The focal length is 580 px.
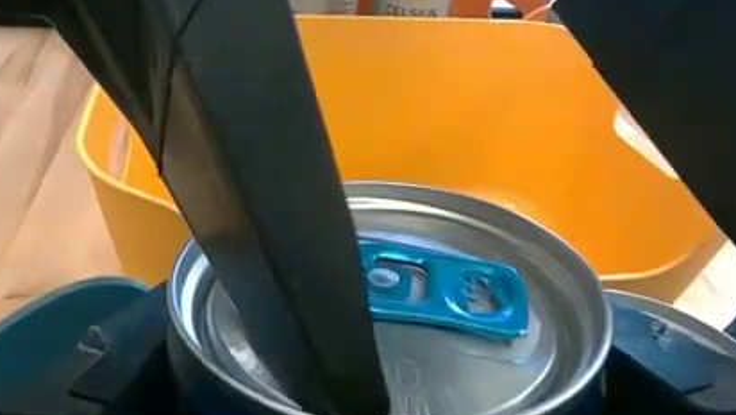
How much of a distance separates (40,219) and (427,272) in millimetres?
327

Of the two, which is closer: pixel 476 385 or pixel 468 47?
pixel 476 385

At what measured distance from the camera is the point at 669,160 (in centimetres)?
10.3

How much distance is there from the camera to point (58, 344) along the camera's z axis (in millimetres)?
132

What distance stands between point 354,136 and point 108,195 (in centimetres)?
20.6

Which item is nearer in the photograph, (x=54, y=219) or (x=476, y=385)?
(x=476, y=385)

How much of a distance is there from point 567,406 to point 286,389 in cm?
3.0

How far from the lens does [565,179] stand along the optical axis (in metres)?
0.37

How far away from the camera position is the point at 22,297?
0.920ft

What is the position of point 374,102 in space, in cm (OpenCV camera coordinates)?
(0.3, -6.4, 35.8)

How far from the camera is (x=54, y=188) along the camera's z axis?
0.36 metres

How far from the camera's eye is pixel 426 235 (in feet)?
0.30

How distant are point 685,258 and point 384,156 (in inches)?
7.41

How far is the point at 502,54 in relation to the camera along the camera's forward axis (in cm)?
36.2

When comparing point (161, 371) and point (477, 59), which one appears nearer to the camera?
point (161, 371)

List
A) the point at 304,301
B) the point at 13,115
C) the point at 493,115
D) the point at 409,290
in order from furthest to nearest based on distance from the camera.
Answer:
1. the point at 13,115
2. the point at 493,115
3. the point at 409,290
4. the point at 304,301

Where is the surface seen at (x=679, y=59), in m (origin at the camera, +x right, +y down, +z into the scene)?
(0.051, -0.024, 0.099)

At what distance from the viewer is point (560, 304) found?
0.08 metres

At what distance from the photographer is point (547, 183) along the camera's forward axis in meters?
0.38

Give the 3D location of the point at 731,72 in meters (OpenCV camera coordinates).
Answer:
(0.054, -0.020, 0.091)

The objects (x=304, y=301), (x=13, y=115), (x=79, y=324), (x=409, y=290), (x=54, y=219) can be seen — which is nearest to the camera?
(x=304, y=301)

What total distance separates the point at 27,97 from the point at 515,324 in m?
0.50

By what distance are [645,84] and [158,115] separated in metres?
0.08
